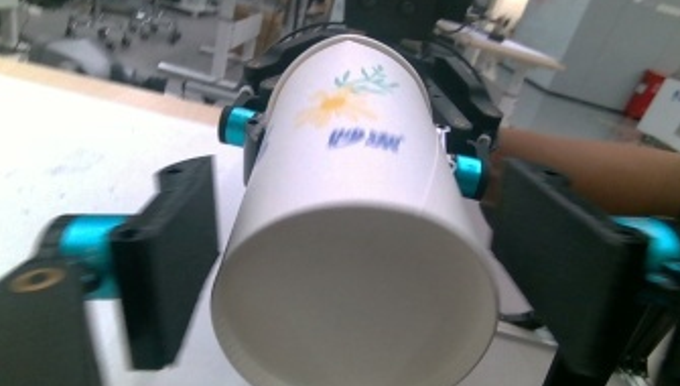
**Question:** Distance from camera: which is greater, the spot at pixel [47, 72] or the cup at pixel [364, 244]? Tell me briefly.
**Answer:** It would be the spot at pixel [47, 72].

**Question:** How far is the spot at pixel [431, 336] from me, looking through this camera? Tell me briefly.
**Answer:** I'd estimate 7.9 centimetres.

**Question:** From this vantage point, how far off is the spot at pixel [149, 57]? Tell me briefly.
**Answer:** Approximately 280.2 centimetres.

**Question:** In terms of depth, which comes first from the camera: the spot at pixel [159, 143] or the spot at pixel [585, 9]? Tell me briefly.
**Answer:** The spot at pixel [159, 143] sits closer.

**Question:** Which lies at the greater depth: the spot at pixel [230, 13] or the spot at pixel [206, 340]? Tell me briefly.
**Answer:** The spot at pixel [230, 13] lies farther out.

